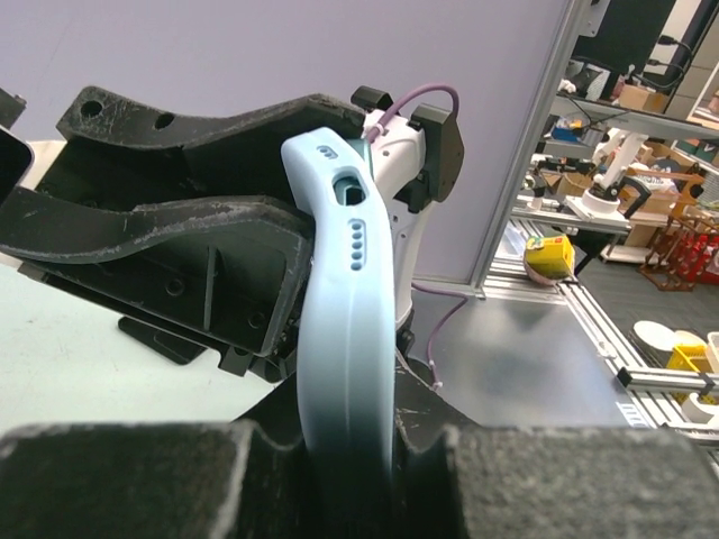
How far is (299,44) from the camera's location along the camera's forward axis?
2.335 feet

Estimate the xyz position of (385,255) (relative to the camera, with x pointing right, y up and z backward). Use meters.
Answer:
(0.003, 0.003, -0.068)

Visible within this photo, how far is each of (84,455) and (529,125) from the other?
0.871 metres

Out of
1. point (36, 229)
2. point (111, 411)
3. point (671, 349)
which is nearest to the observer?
point (36, 229)

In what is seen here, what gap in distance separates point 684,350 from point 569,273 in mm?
1341

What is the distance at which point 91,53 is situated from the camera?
701mm

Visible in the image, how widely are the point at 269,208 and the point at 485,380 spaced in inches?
28.01

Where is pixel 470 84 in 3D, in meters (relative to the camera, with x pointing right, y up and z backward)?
(0.186, 0.327, -0.761)

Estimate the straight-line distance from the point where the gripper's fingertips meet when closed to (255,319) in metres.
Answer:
0.035

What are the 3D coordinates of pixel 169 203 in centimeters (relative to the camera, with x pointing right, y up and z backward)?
(-5.2, 1.8, -11.7)

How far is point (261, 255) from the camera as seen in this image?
11.7cm

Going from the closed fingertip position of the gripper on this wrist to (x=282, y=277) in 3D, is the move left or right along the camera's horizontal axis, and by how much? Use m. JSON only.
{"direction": "left", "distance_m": 0.020}

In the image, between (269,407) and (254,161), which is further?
(254,161)

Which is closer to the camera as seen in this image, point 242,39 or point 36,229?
point 36,229

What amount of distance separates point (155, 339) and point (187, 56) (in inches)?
18.19

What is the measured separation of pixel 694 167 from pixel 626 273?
1267 mm

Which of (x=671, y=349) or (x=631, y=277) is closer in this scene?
(x=671, y=349)

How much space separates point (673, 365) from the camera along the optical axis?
187.3 centimetres

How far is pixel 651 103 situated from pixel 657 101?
0.056 m

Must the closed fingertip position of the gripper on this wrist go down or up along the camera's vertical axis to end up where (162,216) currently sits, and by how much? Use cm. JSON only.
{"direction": "up", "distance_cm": 3.2}

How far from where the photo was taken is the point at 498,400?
0.708m

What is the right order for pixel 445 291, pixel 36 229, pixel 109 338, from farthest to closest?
pixel 445 291
pixel 109 338
pixel 36 229

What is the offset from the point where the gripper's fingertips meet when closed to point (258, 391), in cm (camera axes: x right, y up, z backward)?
(-15.3, -15.8, -49.7)

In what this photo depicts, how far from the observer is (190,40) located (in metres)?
0.700

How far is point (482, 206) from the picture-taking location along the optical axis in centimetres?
89.5

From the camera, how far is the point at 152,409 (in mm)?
591

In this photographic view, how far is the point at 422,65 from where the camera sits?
741 mm
